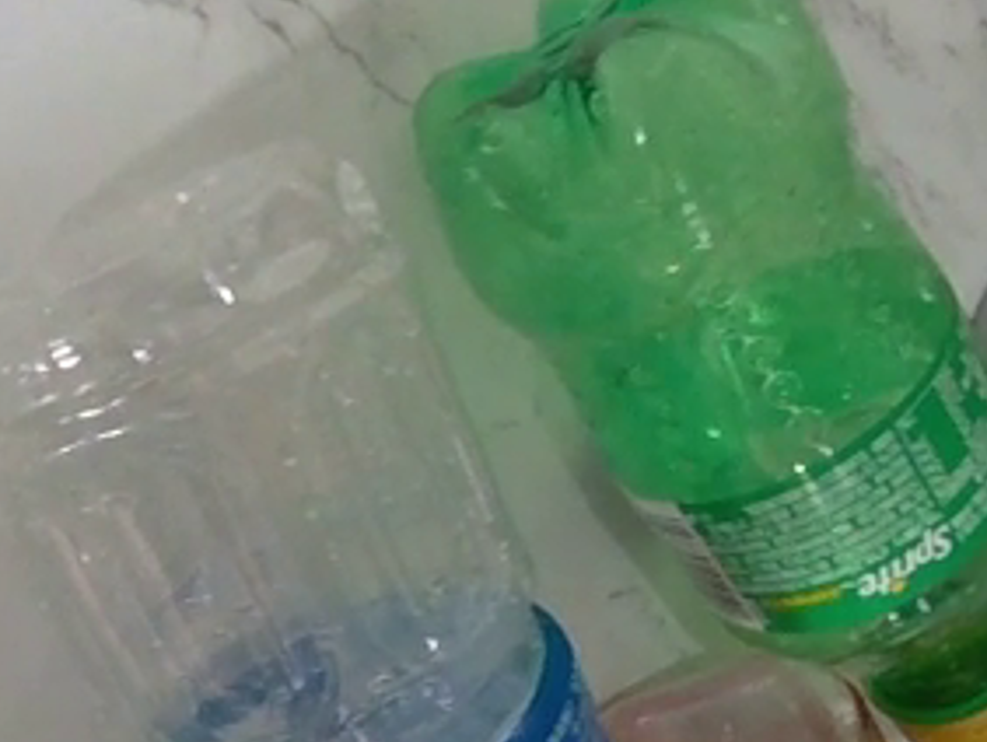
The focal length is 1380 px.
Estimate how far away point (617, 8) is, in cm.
19.3
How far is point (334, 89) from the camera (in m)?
0.215
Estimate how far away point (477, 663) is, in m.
0.167
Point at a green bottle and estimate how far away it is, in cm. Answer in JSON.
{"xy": [652, 190], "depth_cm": 18.3}
